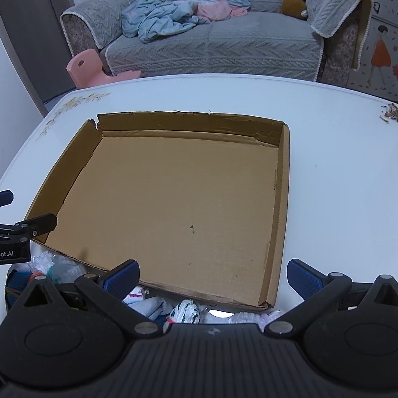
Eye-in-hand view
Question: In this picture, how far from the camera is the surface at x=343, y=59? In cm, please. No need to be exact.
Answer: 72 cm

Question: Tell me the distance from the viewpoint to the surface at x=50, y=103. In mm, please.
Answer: 1474 mm

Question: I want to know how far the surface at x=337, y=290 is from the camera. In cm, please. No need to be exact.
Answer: 7 cm

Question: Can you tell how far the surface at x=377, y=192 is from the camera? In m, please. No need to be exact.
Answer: 0.25 m

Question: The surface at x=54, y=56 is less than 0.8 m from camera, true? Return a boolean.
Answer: false

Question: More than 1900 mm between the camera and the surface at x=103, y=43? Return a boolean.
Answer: false

